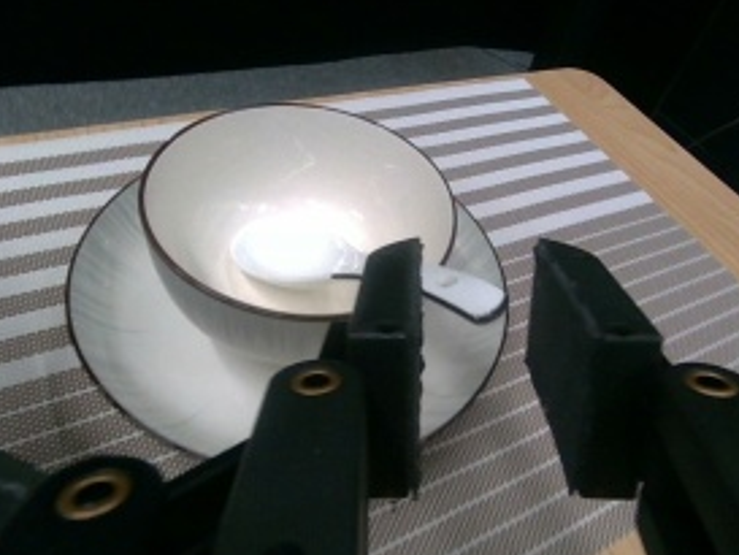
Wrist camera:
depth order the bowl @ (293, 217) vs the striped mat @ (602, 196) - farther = striped mat
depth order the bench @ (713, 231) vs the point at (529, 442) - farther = bench @ (713, 231)
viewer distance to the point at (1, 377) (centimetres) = 24
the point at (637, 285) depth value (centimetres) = 32
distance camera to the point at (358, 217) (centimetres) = 26
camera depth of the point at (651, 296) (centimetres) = 31
